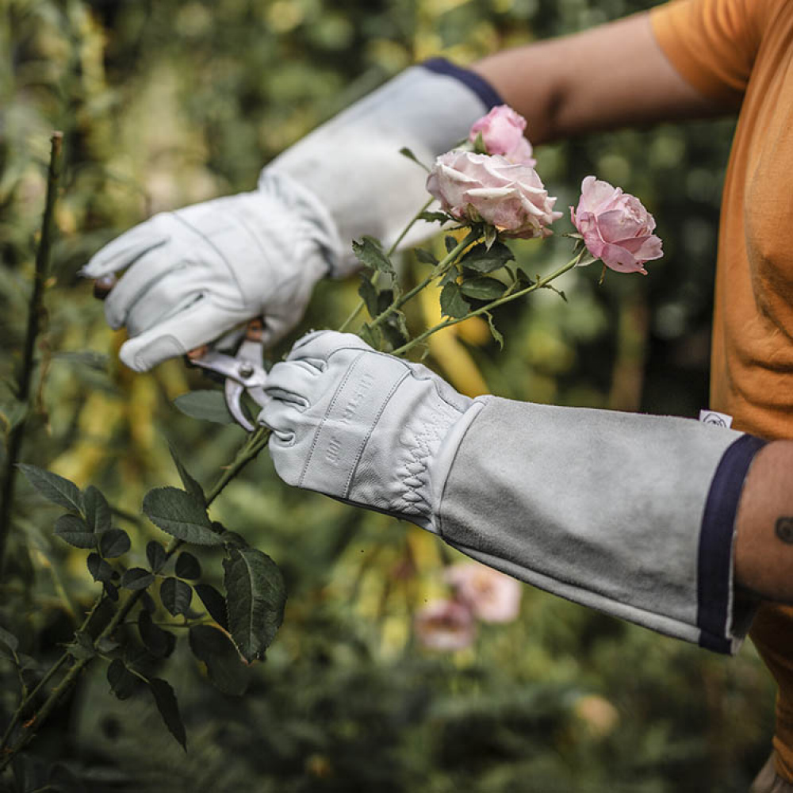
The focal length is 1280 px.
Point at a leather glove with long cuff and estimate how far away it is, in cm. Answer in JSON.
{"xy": [525, 481], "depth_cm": 77.2}
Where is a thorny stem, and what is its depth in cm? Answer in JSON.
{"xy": [488, 307], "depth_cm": 81.5}
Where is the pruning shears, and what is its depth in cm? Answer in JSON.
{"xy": [239, 371], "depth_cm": 94.6}
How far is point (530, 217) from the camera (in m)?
0.804
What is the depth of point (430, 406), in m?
0.814
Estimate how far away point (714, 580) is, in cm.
73.9
